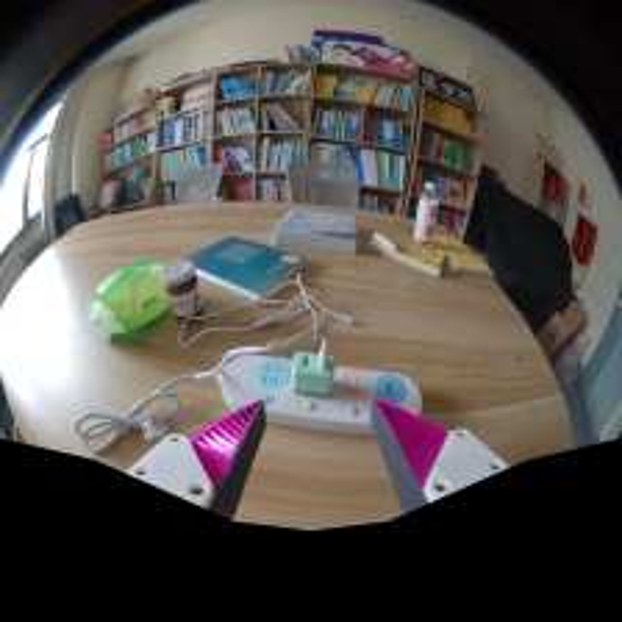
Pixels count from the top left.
From the lens, the surface at column 390, row 195 is about 1764 millimeters away.
Taking depth into account, the surface at column 373, row 292 and the surface at column 215, row 231 are 510 millimeters apart.
From where the picture was taken, the surface at column 126, row 351 is about 300 millimeters away.
